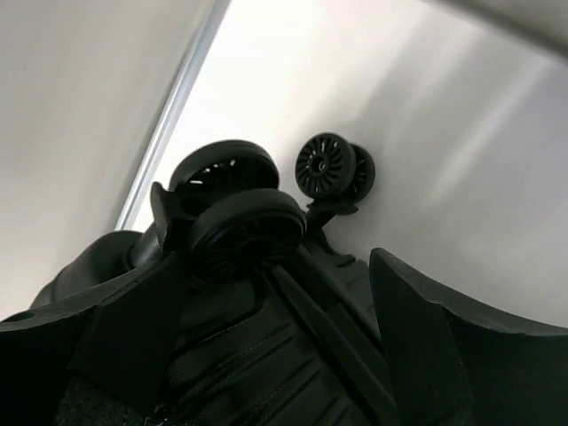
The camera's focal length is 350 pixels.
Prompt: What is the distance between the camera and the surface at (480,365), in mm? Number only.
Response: 61

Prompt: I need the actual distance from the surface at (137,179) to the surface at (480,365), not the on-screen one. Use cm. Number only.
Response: 47.8

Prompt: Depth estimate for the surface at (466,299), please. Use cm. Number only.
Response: 9.1

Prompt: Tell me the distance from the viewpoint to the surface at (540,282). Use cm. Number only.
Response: 24.0

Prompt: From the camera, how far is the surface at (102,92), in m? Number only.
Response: 0.384

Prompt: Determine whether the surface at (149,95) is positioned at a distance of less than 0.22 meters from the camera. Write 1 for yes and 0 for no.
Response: 0

